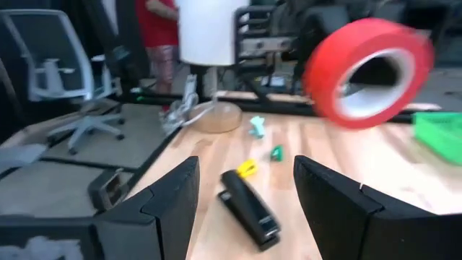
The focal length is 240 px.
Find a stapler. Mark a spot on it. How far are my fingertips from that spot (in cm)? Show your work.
Where the fingertips would meet: at (252, 169), depth: about 10.9 cm
Stapler: at (248, 210), depth: about 31.4 cm
Ahead = object depth - fingertip depth = 31.4 - 10.9 = 20.5 cm
Right of the fingertips: about 1.5 cm
Down from the fingertips: about 9.0 cm
Straight-line distance = sqrt(ahead^2 + right^2 + down^2) = sqrt(20.5^2 + 1.5^2 + 9.0^2) = 22.4 cm
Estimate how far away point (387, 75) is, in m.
0.137
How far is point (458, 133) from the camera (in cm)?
55.8
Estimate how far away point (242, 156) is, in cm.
50.4
